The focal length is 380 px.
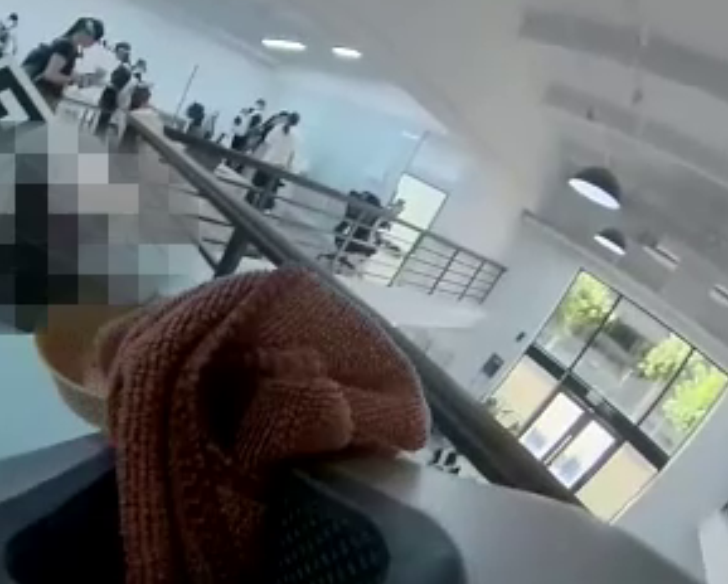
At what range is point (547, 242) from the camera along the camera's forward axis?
23.984 ft

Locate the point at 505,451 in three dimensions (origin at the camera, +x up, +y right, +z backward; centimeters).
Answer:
(-26.8, 25.0, -67.2)

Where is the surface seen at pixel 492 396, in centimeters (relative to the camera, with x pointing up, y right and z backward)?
(-201.6, 255.7, -786.7)

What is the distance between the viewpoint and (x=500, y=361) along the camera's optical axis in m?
7.766

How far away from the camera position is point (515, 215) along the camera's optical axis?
7037 mm

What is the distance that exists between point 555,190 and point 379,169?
336.3 cm

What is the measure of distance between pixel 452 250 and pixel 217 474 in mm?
6175

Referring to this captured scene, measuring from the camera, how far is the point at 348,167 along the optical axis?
20.091 feet

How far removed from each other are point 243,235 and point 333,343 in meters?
1.097

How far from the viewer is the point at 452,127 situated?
4258mm

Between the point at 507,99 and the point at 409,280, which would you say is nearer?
the point at 507,99

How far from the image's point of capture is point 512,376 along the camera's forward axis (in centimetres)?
773.6

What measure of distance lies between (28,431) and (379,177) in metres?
5.981

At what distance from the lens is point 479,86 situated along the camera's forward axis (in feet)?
13.297

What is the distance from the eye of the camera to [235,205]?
1.131 m

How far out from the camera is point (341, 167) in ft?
20.186

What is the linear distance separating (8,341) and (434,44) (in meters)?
3.835

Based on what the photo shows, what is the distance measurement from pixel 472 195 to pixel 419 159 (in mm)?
1008

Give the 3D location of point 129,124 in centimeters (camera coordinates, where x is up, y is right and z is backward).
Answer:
(100.5, -132.2, -180.2)
